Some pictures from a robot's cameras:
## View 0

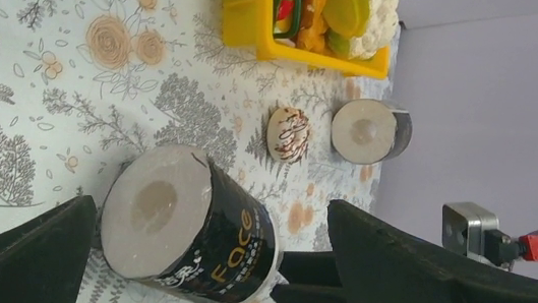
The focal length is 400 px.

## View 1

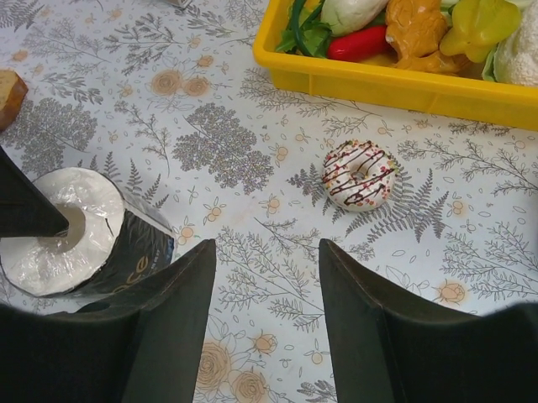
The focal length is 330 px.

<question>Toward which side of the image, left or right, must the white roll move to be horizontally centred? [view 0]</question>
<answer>Left</answer>
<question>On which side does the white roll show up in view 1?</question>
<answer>Left</answer>
